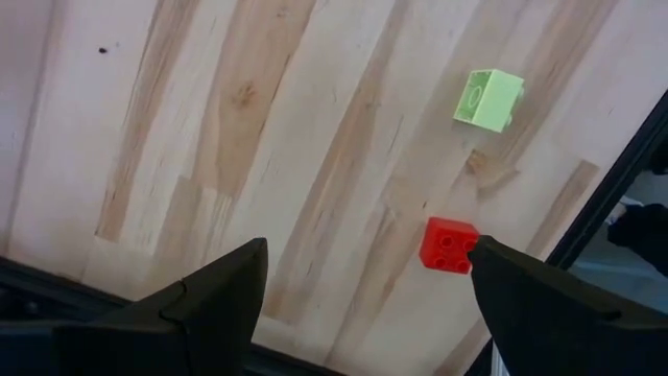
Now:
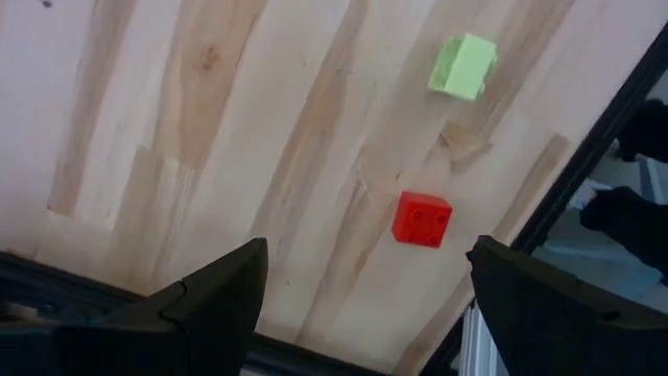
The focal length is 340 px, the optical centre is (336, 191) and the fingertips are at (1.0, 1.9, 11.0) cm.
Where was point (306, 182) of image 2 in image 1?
[336, 210]
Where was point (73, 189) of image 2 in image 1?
[119, 217]
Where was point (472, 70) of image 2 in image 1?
[499, 104]
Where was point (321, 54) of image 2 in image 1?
[351, 91]
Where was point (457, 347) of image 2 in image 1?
[487, 371]
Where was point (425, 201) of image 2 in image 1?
[453, 227]
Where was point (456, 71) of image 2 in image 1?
[484, 105]
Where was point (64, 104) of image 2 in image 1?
[113, 140]
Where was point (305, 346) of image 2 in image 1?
[333, 368]
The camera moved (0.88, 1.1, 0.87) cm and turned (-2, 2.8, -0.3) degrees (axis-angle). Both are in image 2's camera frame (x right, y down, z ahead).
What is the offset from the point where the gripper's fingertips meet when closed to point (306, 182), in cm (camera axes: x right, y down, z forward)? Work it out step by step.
Match in image 1: (336, 210)
Lens distortion: small
Corrected for the turn = (336, 210) rotated by (2, -2.8, 0.3) degrees = (319, 198)
Parallax in y = 198 - 182 = 16 px
Pixels from centre = 198 - 191 = 7 px
Depth = (focal length * move down - pixels from centre * move ahead) / parallax = (340 * 1.1 - 7 * 0.87) / 16 = (374 - 6.09) / 16 = 367.91 / 16 = 23.0 cm
Right of the camera = (x - centre x) * depth / focal length = (306 - 336) * 23.0 / 340 = -2.0 cm
Down from the camera = (y - centre y) * depth / focal length = (182 - 191) * 23.0 / 340 = -0.6 cm
From the fingertips = (right, down, depth) - fingertips = (-2.0, -0.6, 23.0) - (1.0, 1.9, 11.0) = (-3.0, -2.5, 12.0) cm
If I closed now, would that point be between the fingertips? no
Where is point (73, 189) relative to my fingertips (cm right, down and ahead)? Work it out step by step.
Match in image 1: (119, 217)
Lens distortion: small, but the shift is too small to rely on once the turn is undone
Estimated depth ≈ 22.4 cm
Right of the camera ≈ -17.6 cm
Down from the camera ≈ -0.1 cm
From the fingertips = (right, down, depth) - fingertips = (-17.6, -0.1, 22.4) - (1.0, 1.9, 11.0) = (-18.6, -2.0, 11.4) cm
If I closed now, would that point be between the fingertips? no
